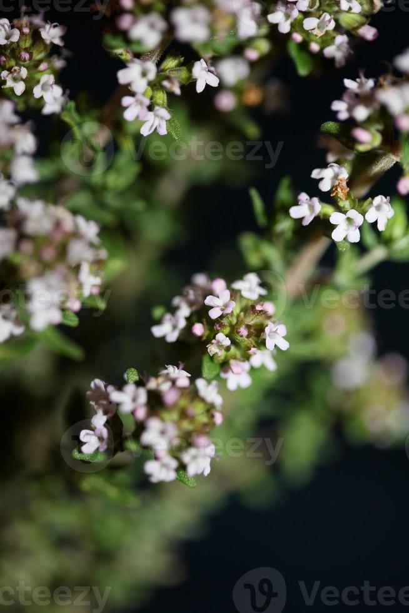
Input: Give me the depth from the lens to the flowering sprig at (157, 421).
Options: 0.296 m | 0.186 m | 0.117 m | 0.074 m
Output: 0.117 m
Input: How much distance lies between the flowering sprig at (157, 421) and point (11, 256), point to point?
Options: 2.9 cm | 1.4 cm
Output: 2.9 cm
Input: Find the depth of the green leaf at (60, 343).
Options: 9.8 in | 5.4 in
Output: 5.4 in
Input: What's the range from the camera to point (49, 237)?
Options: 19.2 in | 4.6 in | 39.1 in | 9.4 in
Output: 4.6 in
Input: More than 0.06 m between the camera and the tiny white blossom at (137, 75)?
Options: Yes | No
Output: Yes
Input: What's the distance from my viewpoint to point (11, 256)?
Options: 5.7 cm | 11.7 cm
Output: 11.7 cm
